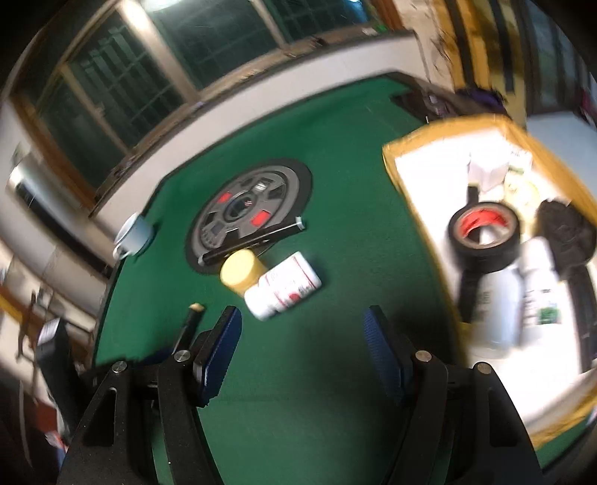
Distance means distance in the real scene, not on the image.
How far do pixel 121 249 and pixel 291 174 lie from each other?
0.39m

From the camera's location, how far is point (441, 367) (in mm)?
63

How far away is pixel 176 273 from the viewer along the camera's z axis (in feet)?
1.03

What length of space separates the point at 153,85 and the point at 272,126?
4.240ft

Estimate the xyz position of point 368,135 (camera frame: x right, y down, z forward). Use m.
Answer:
(0.109, -0.185, 0.318)

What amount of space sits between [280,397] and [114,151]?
1856 mm

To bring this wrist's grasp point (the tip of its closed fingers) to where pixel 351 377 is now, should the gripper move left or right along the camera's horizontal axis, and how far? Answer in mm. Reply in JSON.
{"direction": "right", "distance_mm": 37}

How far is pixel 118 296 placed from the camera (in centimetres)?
37.5

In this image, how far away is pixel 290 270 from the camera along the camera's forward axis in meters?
0.18

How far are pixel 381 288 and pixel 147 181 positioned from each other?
1.65 meters

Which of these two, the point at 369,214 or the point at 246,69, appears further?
the point at 246,69

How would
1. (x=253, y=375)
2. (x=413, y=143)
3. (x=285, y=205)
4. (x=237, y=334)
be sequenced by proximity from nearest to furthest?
(x=237, y=334) → (x=253, y=375) → (x=413, y=143) → (x=285, y=205)

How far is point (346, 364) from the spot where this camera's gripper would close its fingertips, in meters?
0.06

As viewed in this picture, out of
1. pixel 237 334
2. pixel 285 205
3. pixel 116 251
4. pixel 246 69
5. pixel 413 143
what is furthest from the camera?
pixel 246 69

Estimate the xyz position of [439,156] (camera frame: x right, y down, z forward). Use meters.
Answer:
(0.153, -0.105, 0.201)

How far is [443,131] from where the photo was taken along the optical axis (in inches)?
7.72

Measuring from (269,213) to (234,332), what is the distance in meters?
0.21

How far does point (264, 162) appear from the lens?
1.294 feet

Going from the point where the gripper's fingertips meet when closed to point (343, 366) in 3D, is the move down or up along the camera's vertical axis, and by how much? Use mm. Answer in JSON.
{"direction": "down", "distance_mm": 48}

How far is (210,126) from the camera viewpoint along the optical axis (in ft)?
3.69

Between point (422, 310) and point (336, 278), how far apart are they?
0.08m

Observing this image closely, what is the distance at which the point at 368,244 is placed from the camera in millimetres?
207

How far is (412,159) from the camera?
8.53 inches

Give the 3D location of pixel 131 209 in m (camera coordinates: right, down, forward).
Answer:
(-1.290, -0.326, 1.389)

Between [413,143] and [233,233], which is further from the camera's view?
[233,233]

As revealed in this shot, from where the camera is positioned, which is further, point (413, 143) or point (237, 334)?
point (413, 143)

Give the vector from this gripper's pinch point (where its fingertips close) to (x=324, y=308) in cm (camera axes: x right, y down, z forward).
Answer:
(1.9, 1.1, 5.9)
